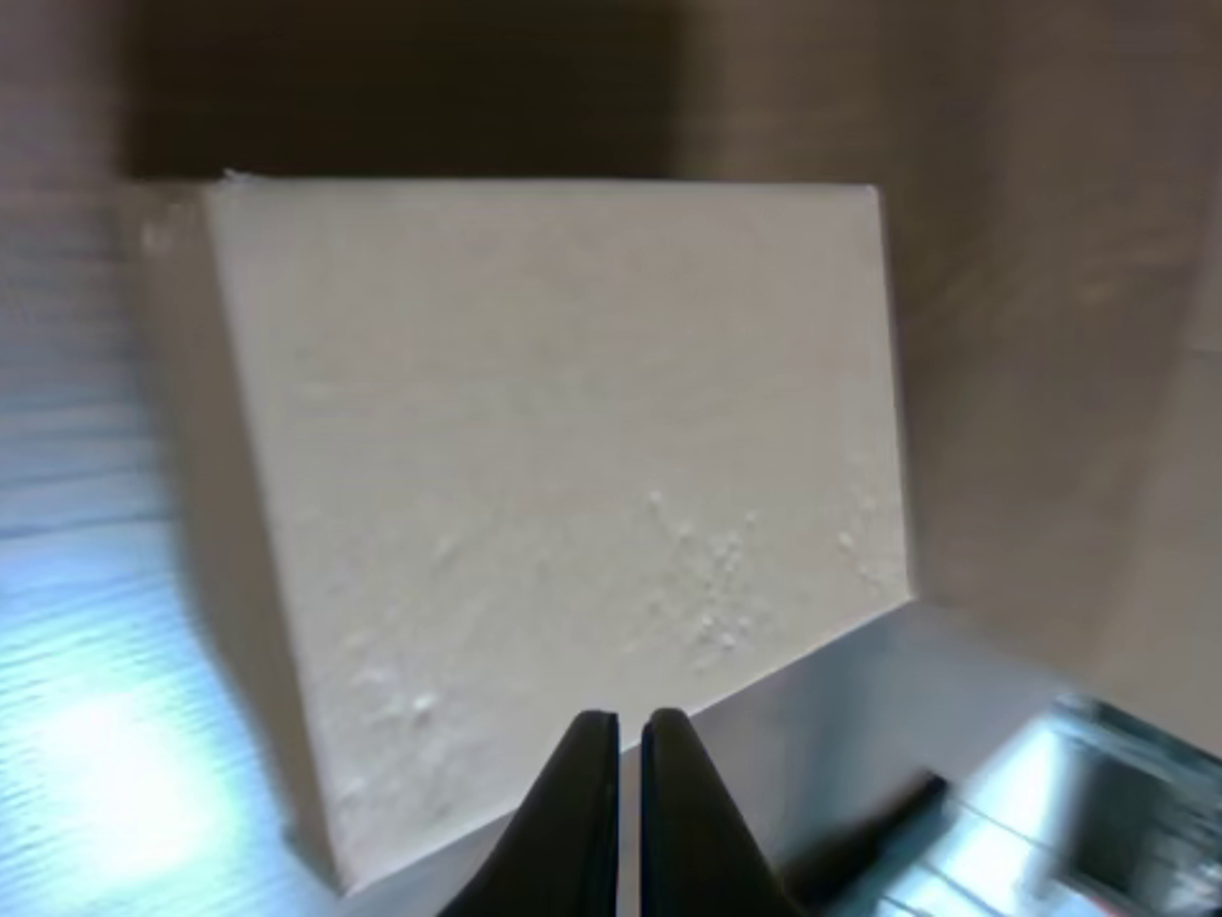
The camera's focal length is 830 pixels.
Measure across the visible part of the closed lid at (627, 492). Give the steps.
Real span ≈ 22.8 cm
Opposite edges: (184, 544), (902, 461)
Span in the image = √((902 - 184)² + (544 - 461)²) = 723 px
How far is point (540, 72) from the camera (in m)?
0.28
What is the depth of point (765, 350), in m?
0.24
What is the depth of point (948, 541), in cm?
59.0
